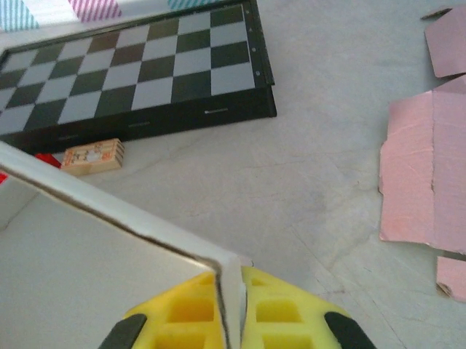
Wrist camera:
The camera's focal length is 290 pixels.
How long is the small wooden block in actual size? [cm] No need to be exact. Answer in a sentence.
At its longest, the small wooden block measures roughly 6 cm.
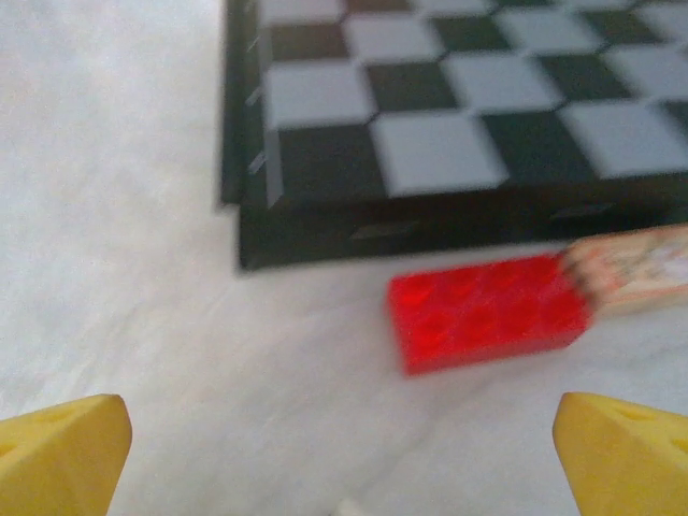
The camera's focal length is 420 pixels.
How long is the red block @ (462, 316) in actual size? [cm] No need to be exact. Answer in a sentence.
At its longest, the red block @ (462, 316) measures roughly 7 cm.
